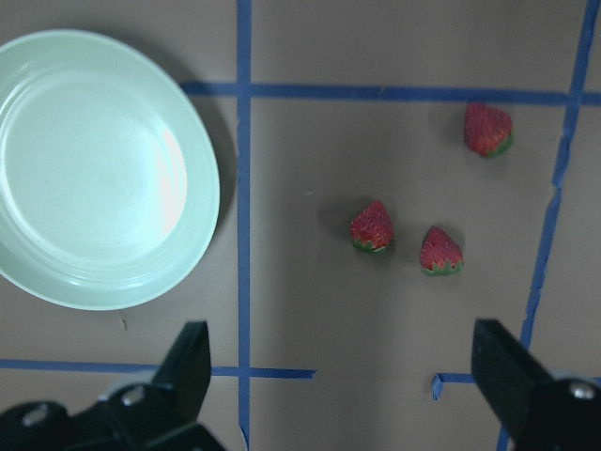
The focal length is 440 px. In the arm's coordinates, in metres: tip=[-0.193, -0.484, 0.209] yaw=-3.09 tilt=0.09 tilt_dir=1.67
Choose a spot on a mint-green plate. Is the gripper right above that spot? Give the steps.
Mint-green plate: at (109, 178)
Where the gripper would land: (327, 202)
Offset right in the picture ~ -0.163 m
Offset up in the picture ~ 0.022 m
Picture right, in the arm's axes = (cos(yaw), sin(yaw)) = (cos(-3.09), sin(-3.09)) = (-0.999, -0.052)
Picture up, in the arm's axes = (-sin(yaw), cos(yaw)) = (0.052, -0.999)
Move = offset right * picture right + offset up * picture up = -0.163 * (-0.999, -0.052) + 0.022 * (0.052, -0.999) = (0.164, -0.014) m
Goal = tip + move = (-0.193, -0.484) + (0.164, -0.014) = (-0.029, -0.498) m
Length of the move = sqrt(0.164**2 + (-0.014)**2) = 0.165 m
Lined up (within 0.02 m)? 0.165 >= 0.02, so no
